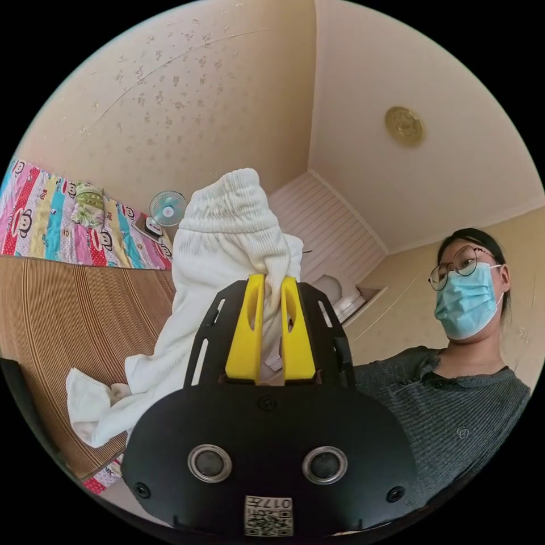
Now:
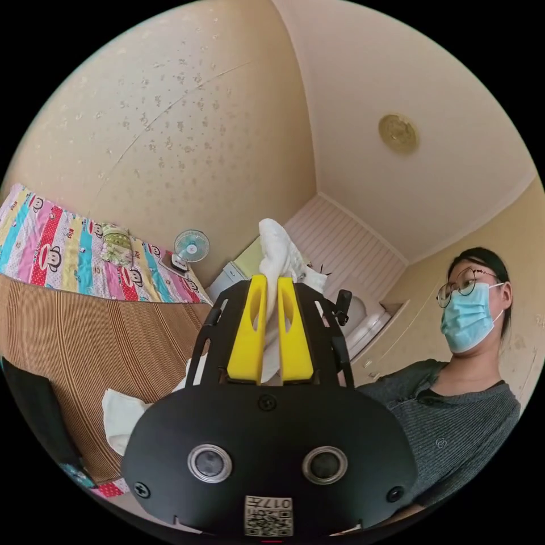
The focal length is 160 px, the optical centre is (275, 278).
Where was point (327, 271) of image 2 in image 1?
[308, 249]
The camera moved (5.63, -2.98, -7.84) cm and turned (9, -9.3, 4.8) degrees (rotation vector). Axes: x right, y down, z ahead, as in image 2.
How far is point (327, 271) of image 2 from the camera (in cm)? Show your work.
Match in image 1: (308, 249)
Lens distortion: small
Without the rotation = (308, 249) rotated by (-9, 9.3, -4.8) degrees = (334, 270)
Shift in x = 334 − 327 = 7 px, too small to triangulate
Depth ≈ 293.1 cm
